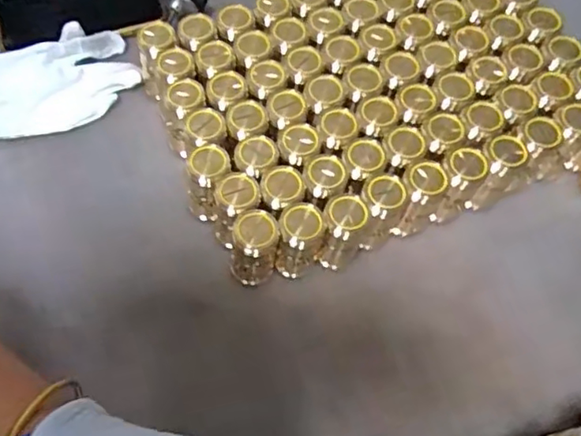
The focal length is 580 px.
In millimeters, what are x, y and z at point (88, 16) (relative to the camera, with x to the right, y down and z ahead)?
(-203, -200, 576)

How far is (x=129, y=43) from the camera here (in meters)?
0.529

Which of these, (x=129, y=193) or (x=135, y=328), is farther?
(x=129, y=193)

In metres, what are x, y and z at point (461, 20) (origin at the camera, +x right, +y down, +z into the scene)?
(0.135, -0.158, 0.501)

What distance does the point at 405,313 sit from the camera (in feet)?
1.438

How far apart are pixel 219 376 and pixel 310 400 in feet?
0.214

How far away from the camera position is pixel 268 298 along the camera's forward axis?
1.424 ft

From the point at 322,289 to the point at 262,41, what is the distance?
0.199m

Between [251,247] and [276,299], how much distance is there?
0.214 feet

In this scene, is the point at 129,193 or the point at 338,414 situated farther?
the point at 129,193

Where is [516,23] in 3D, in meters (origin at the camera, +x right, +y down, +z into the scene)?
(0.178, -0.154, 0.503)

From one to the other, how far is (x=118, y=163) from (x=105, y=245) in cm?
7.4

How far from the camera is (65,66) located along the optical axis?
49.4 centimetres

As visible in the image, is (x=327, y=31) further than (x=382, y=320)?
Yes

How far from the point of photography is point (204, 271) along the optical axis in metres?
0.442

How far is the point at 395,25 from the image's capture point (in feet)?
1.625

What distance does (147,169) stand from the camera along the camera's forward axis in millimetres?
478

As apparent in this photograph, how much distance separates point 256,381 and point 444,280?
160mm

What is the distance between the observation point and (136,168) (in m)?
0.478

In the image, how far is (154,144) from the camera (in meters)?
0.488

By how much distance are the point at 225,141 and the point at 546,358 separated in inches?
10.93
